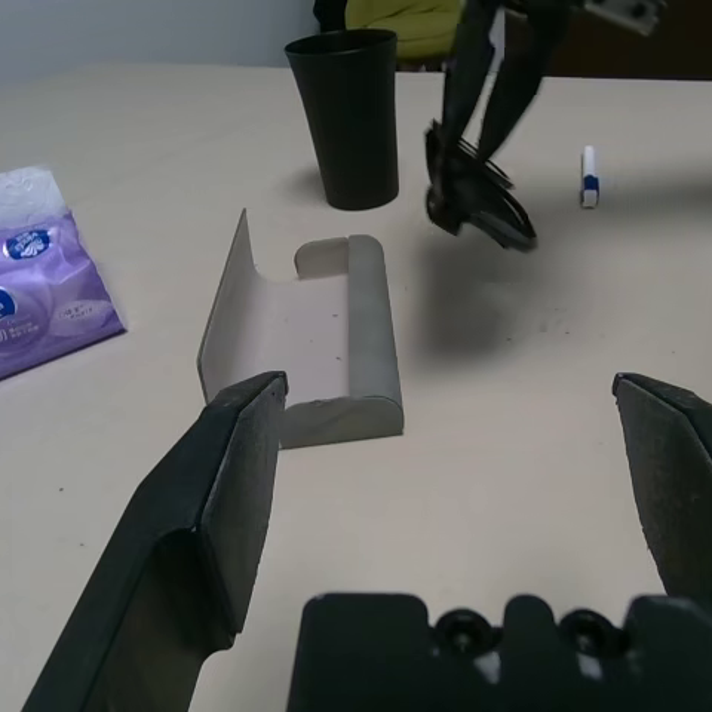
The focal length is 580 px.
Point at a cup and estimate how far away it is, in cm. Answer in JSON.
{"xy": [344, 70], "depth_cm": 38.5}
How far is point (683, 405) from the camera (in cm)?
9.8
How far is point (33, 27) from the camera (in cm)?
141.3
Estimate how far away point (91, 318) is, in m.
0.335
